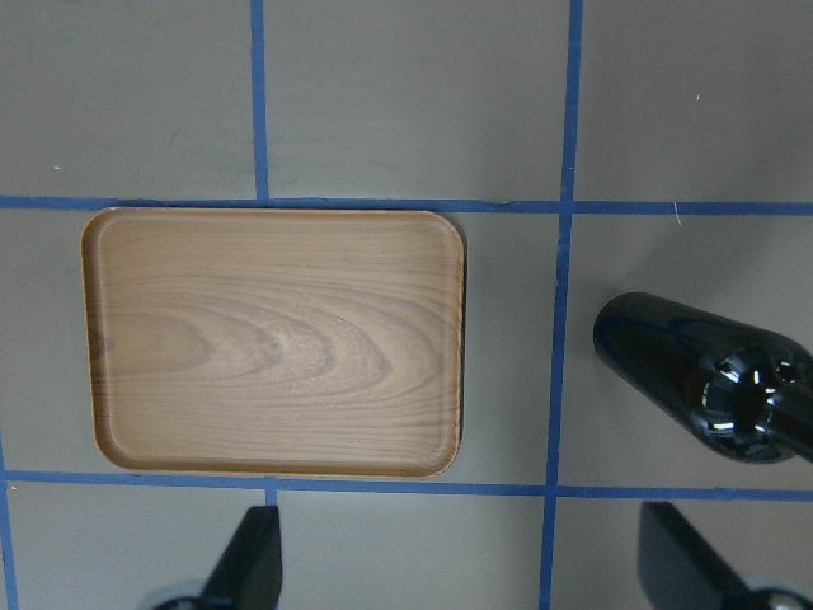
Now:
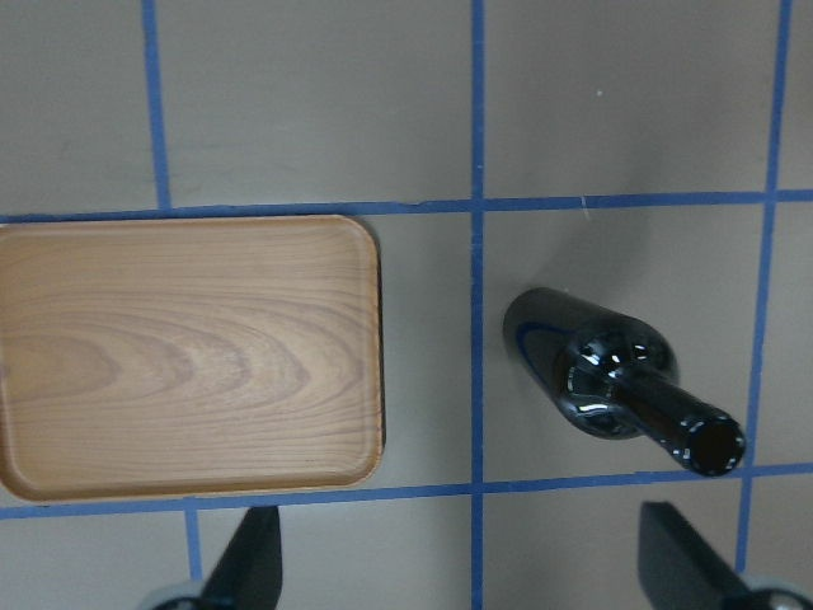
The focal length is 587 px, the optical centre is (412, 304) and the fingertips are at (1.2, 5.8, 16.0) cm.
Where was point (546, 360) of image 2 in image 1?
[661, 371]
